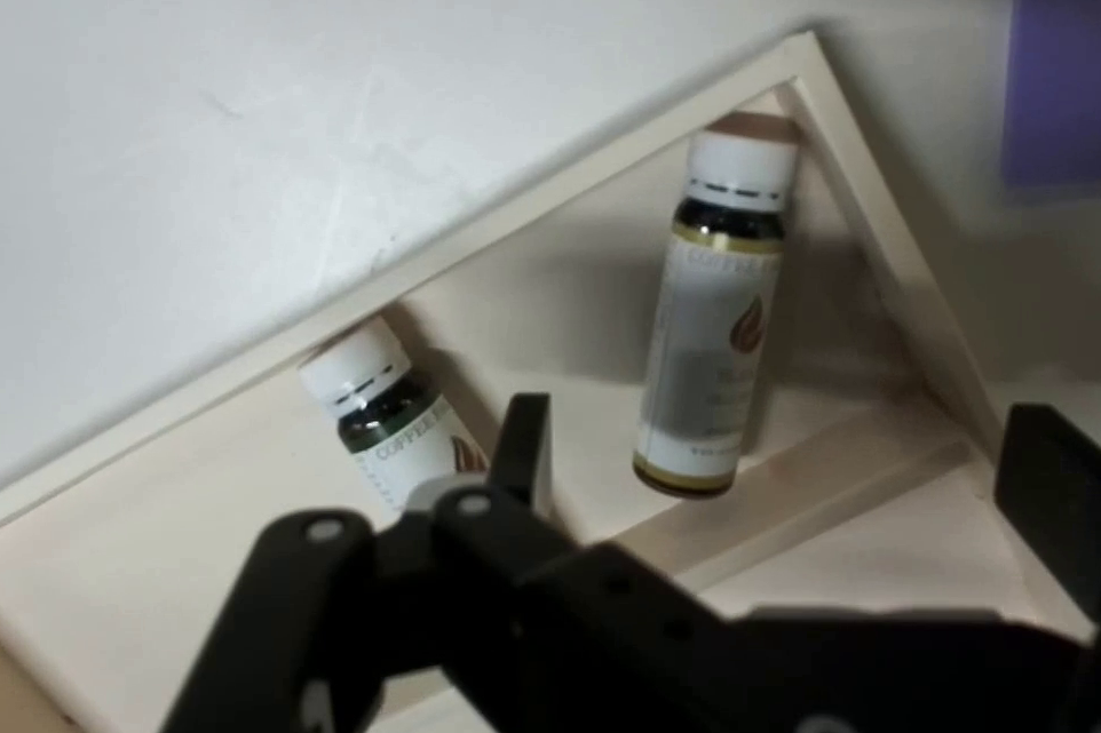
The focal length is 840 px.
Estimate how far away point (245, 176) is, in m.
0.188
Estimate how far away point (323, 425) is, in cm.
20.3
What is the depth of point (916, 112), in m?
0.184
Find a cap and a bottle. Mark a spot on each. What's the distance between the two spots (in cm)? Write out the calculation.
Cap: at (351, 371), depth ~ 18.3 cm
Bottle: at (403, 430), depth ~ 18.5 cm
Difference across the image ~ 1.7 cm
Depth difference = 18.5 - 18.3 = 0.2 cm
Straight-line distance = sqrt(difference across the image**2 + depth difference**2) = sqrt(1.7**2 + 0.2**2) = 1.7 cm
